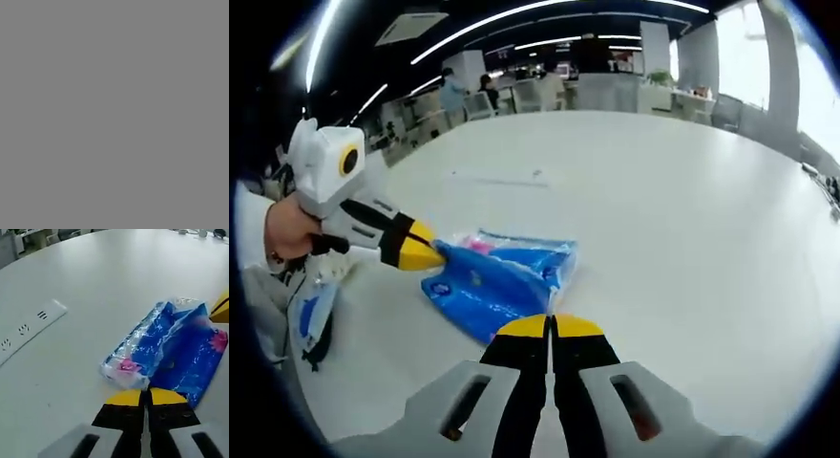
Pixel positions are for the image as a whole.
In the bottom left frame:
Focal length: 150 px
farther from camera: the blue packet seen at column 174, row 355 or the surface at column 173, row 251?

the surface at column 173, row 251

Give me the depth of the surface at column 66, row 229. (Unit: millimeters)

2029 mm

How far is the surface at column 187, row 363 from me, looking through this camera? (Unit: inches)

5.6 in

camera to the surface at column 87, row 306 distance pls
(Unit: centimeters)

24.7 cm

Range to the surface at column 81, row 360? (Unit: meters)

0.180 m

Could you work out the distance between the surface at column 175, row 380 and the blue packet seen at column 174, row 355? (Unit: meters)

0.025 m

